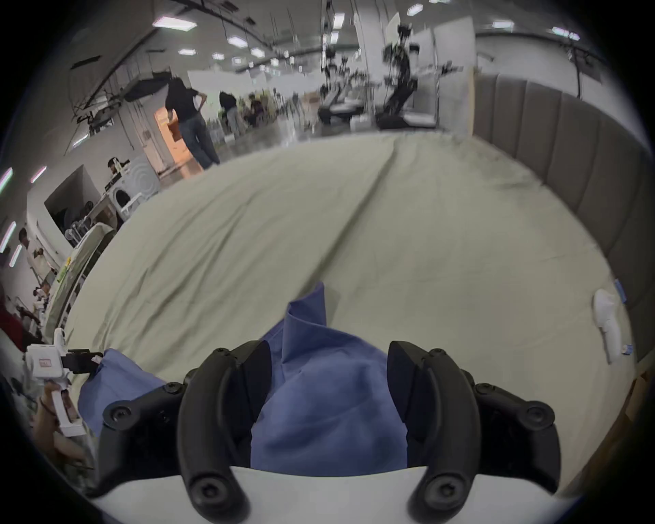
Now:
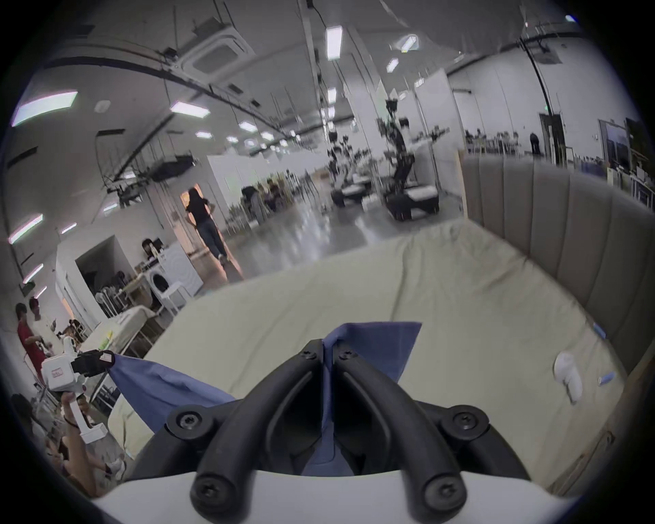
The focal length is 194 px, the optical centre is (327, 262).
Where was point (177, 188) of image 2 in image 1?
[152, 106]
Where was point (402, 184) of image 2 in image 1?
[398, 107]
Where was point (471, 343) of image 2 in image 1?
[495, 239]
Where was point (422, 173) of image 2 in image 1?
[421, 105]
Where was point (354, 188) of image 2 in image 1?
[344, 107]
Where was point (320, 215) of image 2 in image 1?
[302, 131]
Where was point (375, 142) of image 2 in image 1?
[376, 69]
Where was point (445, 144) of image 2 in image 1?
[454, 82]
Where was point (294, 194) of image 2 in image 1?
[278, 113]
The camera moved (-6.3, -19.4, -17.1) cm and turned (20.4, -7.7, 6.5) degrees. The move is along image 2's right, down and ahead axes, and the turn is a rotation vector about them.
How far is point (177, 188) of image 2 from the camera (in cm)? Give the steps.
Same point in image 1: (152, 106)
Lens distortion: too large to triangulate
Depth by eye ≈ 584.2 cm
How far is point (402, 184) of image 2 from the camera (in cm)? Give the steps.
Same point in image 1: (398, 107)
Lens distortion: too large to triangulate
Depth by eye ≈ 227.2 cm
